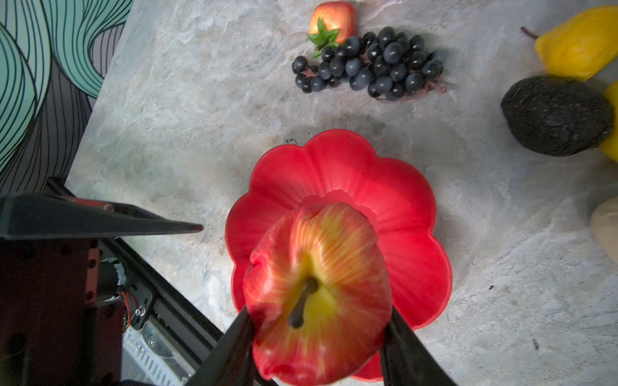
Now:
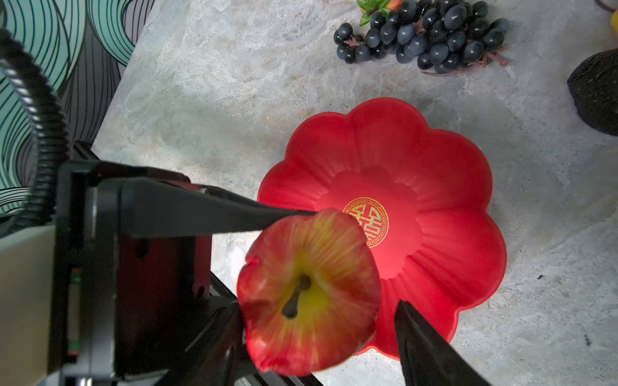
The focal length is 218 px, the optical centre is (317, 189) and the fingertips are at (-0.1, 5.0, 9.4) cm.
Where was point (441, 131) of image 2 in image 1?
[388, 158]
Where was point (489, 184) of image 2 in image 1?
[433, 205]
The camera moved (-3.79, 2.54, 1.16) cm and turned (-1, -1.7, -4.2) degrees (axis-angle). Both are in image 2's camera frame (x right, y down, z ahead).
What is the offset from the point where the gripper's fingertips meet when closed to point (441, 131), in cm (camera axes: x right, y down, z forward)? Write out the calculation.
Match in image 1: (388, 158)
Lens distortion: small
With the camera's turn undone = (388, 158) rotated by (1, 1.7, 4.2) degrees = (398, 159)
Parallax in x = 398 − 441 = -43 px
Pixels from centre = 398 − 317 = 81 px
Depth = (focal length × move right − pixels from centre × move ahead) / parallax = (218 × (-3.79) − 81 × 1.16) / (-43) = (-826.22 − 93.96) / (-43) = -920.18 / (-43) = 21.4 cm
Right of the camera ≈ 12.1 cm
Down from the camera ≈ -5.4 cm
Offset = (right, down, depth) − fingertips = (12.1, -5.4, 21.4) − (-0.1, 5.0, 9.4) = (12.2, -10.4, 12.0) cm
Would the fingertips close on that exact spot? no
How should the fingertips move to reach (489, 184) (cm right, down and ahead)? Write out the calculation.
Match in image 1: (433, 205)
Lens distortion: small
With the camera's turn undone = (433, 205) rotated by (1, 1.7, 4.2) degrees = (440, 210)
Parallax in x = 440 − 489 = -49 px
Pixels from centre = 440 − 317 = 123 px
Depth = (focal length × move right − pixels from centre × move ahead) / parallax = (218 × (-3.79) − 123 × 1.16) / (-49) = (-826.22 − 142.68) / (-49) = -968.9 / (-49) = 19.8 cm
Right of the camera = (x − centre x) × depth / focal length = (489 − 317) × 19.8 / 218 = 15.6 cm
Down from the camera = (y − centre y) × depth / focal length = (184 − 189) × 19.8 / 218 = -0.5 cm
Offset = (right, down, depth) − fingertips = (15.6, -0.5, 19.8) − (-0.1, 5.0, 9.4) = (15.7, -5.5, 10.4) cm
Would the fingertips close on that exact spot? no
